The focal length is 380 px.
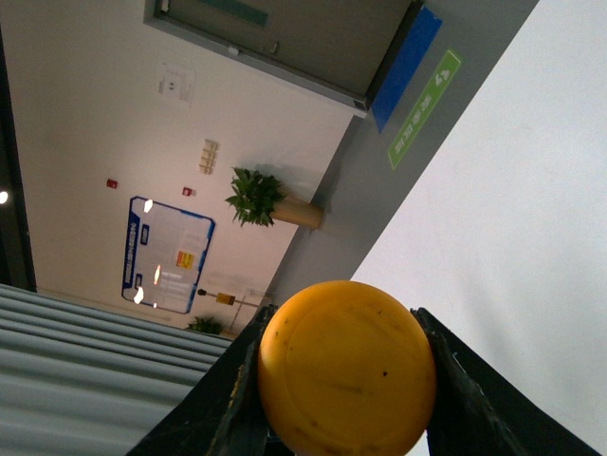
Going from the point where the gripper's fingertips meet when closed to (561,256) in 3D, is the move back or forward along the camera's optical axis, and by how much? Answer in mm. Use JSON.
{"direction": "forward", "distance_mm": 201}

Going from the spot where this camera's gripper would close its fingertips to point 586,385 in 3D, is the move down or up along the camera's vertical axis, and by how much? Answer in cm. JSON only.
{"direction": "down", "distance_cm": 8.2}

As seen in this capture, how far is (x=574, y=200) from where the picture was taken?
0.997 ft

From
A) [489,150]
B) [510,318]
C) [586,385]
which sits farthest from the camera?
[489,150]

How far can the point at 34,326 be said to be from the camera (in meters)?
1.54

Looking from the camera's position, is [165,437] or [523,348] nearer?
[165,437]

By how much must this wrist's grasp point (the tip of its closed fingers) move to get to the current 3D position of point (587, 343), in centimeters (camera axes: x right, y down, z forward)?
(19.1, 5.5, 16.2)

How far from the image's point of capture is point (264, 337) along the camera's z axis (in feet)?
0.27

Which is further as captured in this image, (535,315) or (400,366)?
(535,315)

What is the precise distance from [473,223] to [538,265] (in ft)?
0.35

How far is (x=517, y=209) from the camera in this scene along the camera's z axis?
14.22 inches

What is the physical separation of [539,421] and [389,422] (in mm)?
26

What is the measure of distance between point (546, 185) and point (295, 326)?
0.34 metres

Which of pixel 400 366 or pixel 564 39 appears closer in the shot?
pixel 400 366

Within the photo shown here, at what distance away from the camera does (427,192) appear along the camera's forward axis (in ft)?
1.77

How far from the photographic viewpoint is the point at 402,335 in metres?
0.08

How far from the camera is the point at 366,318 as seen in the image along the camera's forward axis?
8.2 centimetres

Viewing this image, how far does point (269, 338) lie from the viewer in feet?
0.27

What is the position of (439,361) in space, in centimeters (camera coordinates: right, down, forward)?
(2.8, 2.7, 7.9)

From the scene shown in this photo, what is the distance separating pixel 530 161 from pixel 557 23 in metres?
0.15

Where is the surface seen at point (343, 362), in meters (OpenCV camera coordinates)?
(0.008, 0.027, 0.077)

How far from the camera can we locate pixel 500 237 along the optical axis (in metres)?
0.37

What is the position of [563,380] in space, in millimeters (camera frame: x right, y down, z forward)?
(188, 107, 271)

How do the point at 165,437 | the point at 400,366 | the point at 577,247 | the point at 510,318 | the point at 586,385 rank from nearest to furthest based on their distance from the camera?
the point at 165,437 < the point at 400,366 < the point at 586,385 < the point at 577,247 < the point at 510,318

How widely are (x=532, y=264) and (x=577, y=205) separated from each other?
5.9 cm

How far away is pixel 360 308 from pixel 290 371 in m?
0.02

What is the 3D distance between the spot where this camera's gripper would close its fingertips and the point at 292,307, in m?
0.02
